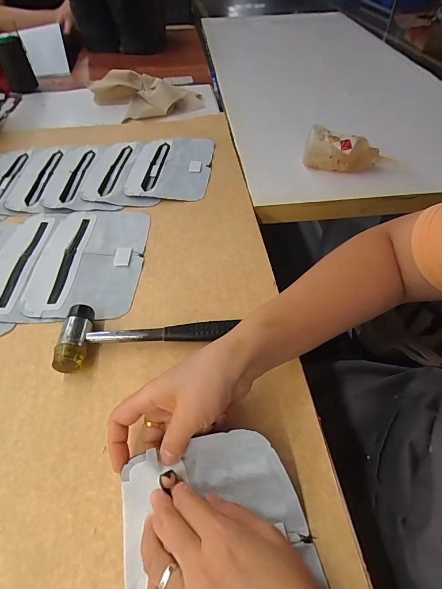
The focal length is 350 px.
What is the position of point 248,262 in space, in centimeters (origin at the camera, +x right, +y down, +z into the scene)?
(3.5, -4.0, 43.5)

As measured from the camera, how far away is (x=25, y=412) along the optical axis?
1.069ft

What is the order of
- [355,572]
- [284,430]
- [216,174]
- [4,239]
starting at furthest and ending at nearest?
[216,174] > [4,239] > [284,430] > [355,572]

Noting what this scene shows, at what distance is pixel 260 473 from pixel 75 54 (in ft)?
3.98

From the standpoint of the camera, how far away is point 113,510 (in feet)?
0.90

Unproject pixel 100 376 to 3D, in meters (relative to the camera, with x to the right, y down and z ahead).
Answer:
(-0.120, 0.081, 0.348)

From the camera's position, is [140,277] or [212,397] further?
[140,277]

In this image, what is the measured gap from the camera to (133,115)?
28.81 inches

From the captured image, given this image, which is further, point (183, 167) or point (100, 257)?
point (183, 167)

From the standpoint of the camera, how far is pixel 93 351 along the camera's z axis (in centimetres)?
35.9

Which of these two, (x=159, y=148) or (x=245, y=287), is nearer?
(x=245, y=287)

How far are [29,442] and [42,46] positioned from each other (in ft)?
3.53

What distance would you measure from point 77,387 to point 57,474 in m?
0.08

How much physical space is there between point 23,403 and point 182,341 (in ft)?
0.52

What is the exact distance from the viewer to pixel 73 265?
440 mm

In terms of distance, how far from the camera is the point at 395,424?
0.38m

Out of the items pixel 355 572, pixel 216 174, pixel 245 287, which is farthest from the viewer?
pixel 216 174

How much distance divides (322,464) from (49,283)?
0.36 meters

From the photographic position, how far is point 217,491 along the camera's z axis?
279 millimetres

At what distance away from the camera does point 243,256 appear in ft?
1.45

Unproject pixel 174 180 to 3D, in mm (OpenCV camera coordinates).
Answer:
(-76, -186, 557)

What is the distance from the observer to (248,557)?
0.21m

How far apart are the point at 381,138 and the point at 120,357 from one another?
40.11 inches
